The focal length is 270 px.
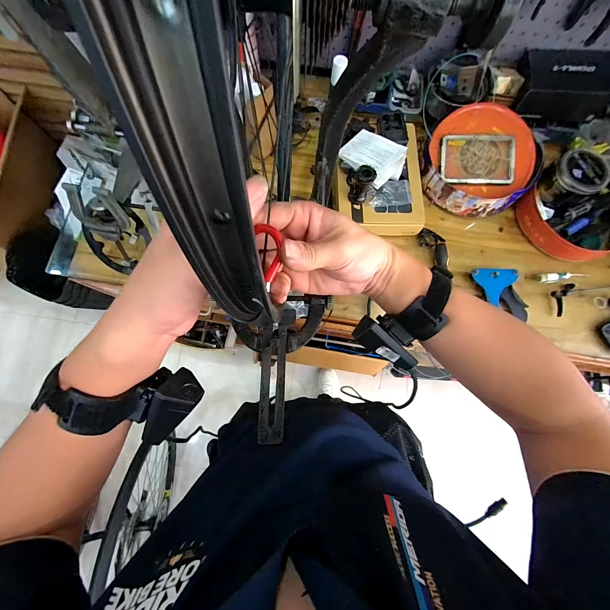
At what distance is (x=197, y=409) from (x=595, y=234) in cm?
170.3

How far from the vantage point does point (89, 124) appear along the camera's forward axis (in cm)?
68.9

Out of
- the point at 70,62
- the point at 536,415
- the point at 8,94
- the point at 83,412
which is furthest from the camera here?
the point at 8,94

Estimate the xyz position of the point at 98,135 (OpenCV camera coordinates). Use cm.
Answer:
(-52.3, -43.1, 68.7)

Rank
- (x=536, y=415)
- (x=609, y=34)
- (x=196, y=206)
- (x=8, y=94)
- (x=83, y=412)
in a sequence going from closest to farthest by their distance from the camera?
(x=196, y=206) → (x=83, y=412) → (x=536, y=415) → (x=609, y=34) → (x=8, y=94)

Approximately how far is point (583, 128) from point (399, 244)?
23.50 inches

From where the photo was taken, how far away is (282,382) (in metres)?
0.313

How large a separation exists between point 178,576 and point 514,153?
0.997 m

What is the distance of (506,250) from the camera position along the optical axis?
75.1cm

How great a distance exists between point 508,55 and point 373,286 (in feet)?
3.084

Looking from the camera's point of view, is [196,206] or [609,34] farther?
[609,34]

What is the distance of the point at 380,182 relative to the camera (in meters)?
0.668

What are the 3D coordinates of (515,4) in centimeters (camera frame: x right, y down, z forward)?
(16.8, -24.0, 21.6)

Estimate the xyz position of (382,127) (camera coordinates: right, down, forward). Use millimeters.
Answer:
(210, -485, 738)

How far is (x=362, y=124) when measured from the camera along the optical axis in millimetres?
731

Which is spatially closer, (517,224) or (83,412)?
(83,412)

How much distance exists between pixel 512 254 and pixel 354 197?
18.48 inches

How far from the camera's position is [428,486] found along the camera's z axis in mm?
407

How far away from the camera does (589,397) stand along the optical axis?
0.752ft

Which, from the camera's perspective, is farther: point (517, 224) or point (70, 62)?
point (517, 224)

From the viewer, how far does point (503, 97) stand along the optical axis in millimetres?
735

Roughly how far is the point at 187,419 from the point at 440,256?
4.525 feet

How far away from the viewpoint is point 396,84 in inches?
32.51
